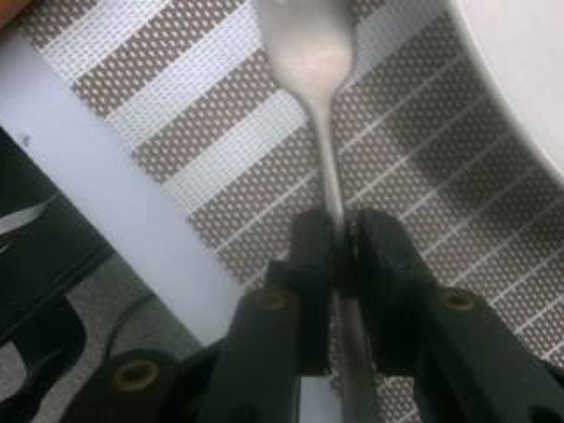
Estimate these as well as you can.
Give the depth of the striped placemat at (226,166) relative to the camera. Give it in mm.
107 mm
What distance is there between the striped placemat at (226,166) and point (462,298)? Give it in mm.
69 mm
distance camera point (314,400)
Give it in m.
0.117 m
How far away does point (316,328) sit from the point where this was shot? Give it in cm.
7.1 cm
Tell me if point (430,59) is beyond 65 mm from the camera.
yes
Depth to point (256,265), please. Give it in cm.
11.1 cm
